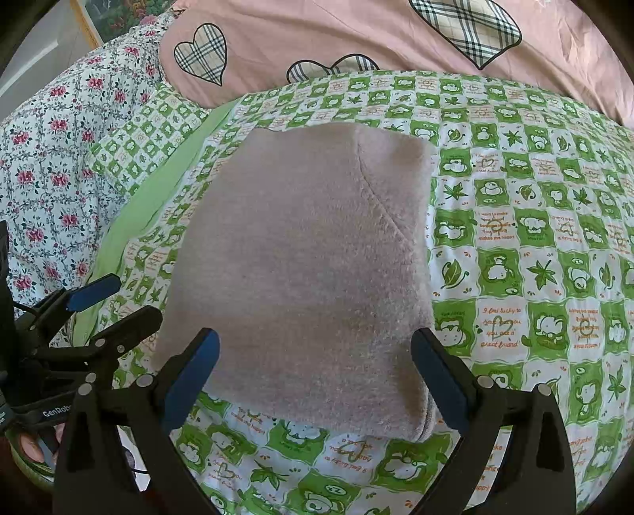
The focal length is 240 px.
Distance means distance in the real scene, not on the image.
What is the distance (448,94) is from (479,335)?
1.183 feet

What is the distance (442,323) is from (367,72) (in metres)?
0.44

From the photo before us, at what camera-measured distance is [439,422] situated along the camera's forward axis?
113 mm

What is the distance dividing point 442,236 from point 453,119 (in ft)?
0.63

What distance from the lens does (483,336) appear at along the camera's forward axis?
0.437 ft

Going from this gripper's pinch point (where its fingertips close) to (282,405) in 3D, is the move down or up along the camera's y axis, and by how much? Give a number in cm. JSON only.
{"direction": "down", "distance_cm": 4.8}

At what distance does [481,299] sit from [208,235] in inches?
8.73

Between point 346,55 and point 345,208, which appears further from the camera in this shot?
point 346,55

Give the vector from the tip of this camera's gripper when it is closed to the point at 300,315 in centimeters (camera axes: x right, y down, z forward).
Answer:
(-1.0, -0.4, 2.0)

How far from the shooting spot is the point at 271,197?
19.1cm

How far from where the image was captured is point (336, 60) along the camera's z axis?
0.36m

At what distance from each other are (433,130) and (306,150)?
174 millimetres

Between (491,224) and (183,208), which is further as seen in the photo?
(183,208)

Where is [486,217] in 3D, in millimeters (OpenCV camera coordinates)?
(160, -43, 183)

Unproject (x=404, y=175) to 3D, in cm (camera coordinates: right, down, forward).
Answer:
(6.8, -6.7, 16.9)

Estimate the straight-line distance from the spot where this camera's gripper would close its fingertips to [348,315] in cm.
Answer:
2.4

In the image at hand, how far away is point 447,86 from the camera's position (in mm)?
279

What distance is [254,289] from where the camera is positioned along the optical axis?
16.2 centimetres

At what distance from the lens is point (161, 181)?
1.530 feet

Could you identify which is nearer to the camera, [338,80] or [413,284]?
[413,284]

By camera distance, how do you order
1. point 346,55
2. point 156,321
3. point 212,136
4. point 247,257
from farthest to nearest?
point 212,136, point 346,55, point 247,257, point 156,321

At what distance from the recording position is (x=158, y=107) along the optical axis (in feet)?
1.59

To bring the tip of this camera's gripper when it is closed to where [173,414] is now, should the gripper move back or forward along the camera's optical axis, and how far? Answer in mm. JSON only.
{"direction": "back", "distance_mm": 69}

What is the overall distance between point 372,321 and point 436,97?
362 millimetres

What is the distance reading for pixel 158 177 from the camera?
1.597 feet

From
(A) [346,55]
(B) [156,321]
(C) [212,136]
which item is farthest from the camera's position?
(C) [212,136]

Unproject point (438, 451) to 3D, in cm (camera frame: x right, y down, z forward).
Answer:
(7.5, 11.5, 10.2)
